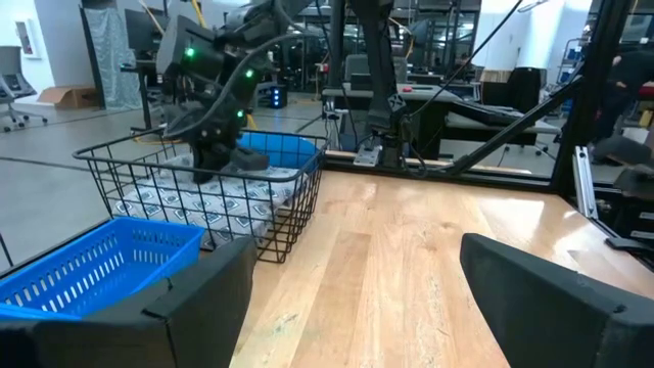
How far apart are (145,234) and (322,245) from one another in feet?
0.721

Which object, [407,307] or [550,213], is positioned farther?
[550,213]

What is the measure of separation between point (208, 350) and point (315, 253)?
1.226 feet

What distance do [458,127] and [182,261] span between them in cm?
101.7

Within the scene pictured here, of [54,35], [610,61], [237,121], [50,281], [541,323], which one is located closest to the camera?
[541,323]

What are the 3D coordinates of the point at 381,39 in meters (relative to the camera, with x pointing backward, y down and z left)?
(-0.616, -0.276, -0.097)

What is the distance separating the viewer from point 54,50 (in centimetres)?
437.2

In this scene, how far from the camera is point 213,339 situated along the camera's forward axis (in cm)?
7.6

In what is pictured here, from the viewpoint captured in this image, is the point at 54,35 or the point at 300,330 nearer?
the point at 300,330

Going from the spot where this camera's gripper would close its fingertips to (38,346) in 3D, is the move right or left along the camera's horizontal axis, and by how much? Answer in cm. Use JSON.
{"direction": "left", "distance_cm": 4.2}

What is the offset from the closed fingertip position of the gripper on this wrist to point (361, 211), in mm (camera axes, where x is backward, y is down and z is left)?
(-466, 22, -45)

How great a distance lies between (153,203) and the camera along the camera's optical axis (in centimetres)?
43.1

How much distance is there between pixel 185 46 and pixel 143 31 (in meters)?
3.918

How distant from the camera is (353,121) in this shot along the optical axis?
1.095 m

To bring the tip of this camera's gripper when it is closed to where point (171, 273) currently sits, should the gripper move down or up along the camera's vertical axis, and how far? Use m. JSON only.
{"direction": "down", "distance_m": 0.064}

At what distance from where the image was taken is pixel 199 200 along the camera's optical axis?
1.418ft

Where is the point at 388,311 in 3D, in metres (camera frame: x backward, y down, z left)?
(-0.346, 0.130, -0.062)

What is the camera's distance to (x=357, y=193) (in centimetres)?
64.6

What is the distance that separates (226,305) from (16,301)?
31.6 centimetres

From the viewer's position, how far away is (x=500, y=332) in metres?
0.087

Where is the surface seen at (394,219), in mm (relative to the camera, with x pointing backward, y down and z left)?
(-551, 53, -108)

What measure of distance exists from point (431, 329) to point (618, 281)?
0.275 meters

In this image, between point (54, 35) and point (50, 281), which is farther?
point (54, 35)

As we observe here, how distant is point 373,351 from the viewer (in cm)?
29.7

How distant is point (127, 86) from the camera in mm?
4639

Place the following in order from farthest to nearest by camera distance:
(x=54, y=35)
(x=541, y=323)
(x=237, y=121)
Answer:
1. (x=54, y=35)
2. (x=237, y=121)
3. (x=541, y=323)

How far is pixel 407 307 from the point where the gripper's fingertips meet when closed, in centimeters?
27.6
